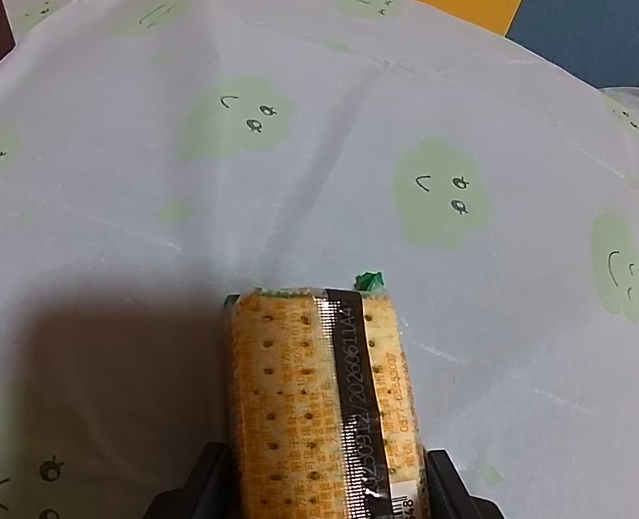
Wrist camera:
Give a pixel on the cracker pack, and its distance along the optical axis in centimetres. (322,450), 9.1 centimeters
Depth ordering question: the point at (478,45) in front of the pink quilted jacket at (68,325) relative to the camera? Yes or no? no pink quilted jacket in view
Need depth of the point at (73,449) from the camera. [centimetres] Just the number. 10.2
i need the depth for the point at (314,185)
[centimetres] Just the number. 17.0
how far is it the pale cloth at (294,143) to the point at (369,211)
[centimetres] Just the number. 4.6
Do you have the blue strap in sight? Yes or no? no
